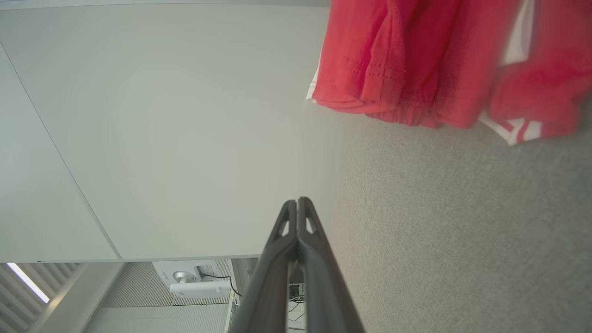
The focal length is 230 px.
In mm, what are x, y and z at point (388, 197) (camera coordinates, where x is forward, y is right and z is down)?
(246, 101, 13)

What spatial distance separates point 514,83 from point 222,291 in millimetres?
1381

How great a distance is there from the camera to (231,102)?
0.696 meters

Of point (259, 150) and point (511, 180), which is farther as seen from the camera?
point (259, 150)

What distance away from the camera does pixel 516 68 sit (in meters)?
0.107

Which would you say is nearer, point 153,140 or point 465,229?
point 465,229

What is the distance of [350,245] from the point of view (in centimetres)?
38.5

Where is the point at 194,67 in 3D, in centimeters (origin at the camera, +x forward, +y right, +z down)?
(63.5, -28.5, -33.2)

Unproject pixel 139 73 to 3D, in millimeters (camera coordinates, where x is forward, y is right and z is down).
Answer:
(623, -434, -313)

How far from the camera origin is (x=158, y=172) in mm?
770

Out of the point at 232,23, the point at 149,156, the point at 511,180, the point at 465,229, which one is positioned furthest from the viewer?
the point at 149,156

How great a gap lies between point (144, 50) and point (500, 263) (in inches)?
32.09

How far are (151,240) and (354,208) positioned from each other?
0.879 metres

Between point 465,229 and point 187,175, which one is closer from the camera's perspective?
point 465,229

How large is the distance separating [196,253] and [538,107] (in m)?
1.070

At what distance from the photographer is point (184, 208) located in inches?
33.57

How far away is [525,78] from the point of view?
0.103m

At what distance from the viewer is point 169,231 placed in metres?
0.892

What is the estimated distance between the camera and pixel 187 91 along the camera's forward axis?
0.662 meters

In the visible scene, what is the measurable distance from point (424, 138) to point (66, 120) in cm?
93.2

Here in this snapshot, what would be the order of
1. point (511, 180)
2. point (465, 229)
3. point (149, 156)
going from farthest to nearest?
point (149, 156) → point (465, 229) → point (511, 180)

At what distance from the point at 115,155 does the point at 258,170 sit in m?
0.459

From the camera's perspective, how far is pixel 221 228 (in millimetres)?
922
